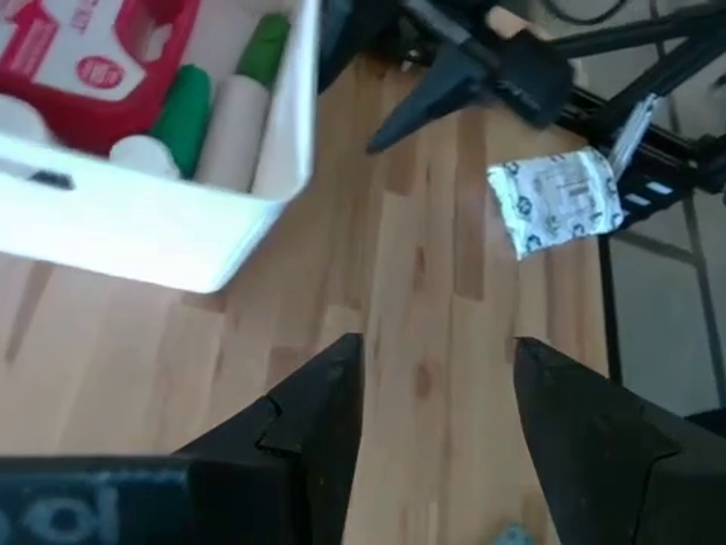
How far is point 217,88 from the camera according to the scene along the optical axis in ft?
1.576

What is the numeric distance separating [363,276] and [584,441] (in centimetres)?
42.9

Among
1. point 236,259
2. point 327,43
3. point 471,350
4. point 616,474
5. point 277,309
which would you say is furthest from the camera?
point 471,350

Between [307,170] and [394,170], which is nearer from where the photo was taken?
[307,170]

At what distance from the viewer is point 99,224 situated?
31.1 cm

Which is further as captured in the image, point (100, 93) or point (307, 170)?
point (100, 93)

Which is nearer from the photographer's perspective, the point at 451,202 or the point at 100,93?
the point at 100,93

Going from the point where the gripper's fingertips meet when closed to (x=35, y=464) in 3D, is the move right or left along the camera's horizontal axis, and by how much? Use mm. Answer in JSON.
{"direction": "left", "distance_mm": 43}

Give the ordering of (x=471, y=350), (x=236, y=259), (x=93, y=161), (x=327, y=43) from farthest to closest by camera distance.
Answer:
(x=471, y=350) → (x=236, y=259) → (x=327, y=43) → (x=93, y=161)

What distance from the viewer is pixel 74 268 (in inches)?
16.06

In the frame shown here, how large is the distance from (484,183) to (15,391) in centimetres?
50.3

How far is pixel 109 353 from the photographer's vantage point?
1.296ft

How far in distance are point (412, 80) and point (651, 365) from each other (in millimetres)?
1671

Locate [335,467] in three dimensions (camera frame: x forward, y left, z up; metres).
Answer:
(0.080, 0.004, -0.032)

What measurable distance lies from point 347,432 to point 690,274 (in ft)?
8.090

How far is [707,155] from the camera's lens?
783 mm

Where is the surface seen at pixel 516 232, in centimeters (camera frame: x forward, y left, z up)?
(56.1, -18.0, 4.7)

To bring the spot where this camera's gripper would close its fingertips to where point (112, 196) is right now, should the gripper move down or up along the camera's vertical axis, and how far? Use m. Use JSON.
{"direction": "up", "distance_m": 0.060}

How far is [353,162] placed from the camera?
542 millimetres

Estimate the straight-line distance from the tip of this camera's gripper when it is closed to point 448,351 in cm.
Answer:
40.7

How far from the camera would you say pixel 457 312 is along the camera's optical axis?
524mm

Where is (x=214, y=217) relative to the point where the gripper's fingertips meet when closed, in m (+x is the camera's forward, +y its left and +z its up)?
(0.165, 0.099, 0.050)

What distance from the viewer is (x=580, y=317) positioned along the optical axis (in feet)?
1.924

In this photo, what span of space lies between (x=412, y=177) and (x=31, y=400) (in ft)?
1.336

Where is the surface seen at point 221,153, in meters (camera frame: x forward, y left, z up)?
(0.446, 0.124, 0.105)

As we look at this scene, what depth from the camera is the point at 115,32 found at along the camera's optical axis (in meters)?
0.388

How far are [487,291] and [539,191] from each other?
0.448 ft
